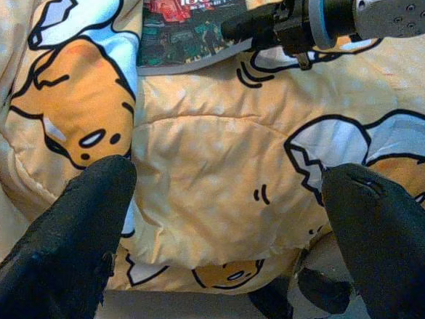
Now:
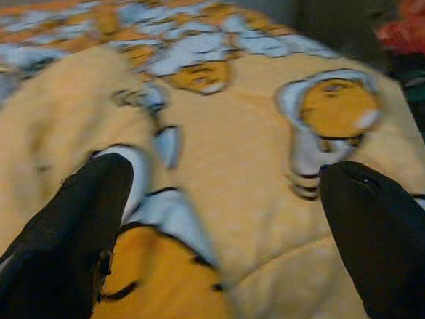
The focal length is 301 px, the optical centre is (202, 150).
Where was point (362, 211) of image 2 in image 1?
on the gripper
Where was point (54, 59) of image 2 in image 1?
out of view
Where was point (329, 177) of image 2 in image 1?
on the gripper
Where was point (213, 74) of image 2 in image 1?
out of view
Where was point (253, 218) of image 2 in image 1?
[190, 81]
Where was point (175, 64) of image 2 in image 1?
out of view
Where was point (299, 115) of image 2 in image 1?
hidden
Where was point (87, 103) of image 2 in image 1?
out of view
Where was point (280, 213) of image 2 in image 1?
[215, 86]
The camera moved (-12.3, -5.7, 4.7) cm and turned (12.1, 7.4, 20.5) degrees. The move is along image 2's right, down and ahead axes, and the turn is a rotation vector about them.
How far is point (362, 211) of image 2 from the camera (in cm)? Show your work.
Match in image 1: it moves with the camera, so can't triangulate
Estimated depth: about 7.8 cm
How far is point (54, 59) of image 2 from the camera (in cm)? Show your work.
Match in image 1: out of view, so can't triangulate
Estimated depth: about 50.4 cm
